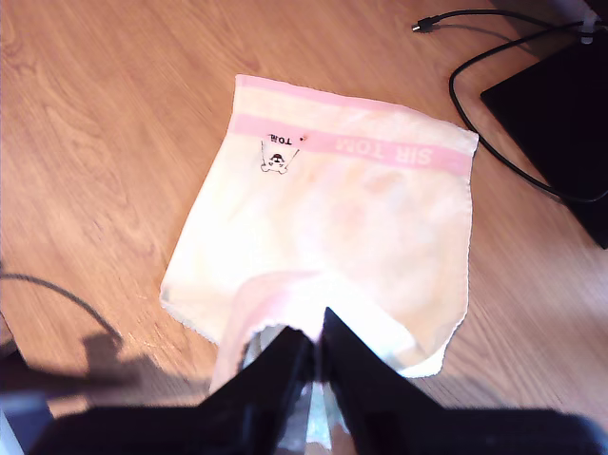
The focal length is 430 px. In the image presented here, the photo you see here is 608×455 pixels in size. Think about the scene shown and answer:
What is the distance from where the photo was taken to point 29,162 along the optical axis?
360 mm

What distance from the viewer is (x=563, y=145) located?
39.9cm

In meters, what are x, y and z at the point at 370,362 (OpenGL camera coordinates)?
(0.015, -0.030, -0.094)

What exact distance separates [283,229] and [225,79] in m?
0.155

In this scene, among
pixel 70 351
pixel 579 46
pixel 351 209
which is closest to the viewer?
pixel 70 351

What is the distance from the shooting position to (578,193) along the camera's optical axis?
15.20 inches

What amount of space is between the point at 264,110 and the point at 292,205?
0.314 feet

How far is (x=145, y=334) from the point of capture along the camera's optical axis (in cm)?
32.5

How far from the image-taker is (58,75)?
38.8 cm

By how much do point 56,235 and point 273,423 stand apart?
0.333 metres

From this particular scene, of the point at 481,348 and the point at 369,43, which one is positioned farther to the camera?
the point at 369,43

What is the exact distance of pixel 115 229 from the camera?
0.348 m

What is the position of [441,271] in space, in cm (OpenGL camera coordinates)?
(11.5, -3.7, -36.0)

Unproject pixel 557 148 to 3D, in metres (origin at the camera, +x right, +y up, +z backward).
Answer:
(0.234, 0.073, -0.398)

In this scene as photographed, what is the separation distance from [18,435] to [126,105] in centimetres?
26.9

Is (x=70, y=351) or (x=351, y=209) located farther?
(x=351, y=209)

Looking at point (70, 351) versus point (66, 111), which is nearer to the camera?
point (70, 351)

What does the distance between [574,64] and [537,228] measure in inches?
7.30

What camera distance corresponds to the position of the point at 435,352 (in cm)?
33.0

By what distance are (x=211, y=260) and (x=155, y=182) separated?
0.274 ft

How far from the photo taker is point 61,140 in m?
0.369

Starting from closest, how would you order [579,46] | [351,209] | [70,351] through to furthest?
[70,351] → [351,209] → [579,46]

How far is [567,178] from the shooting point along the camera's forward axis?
0.390 metres
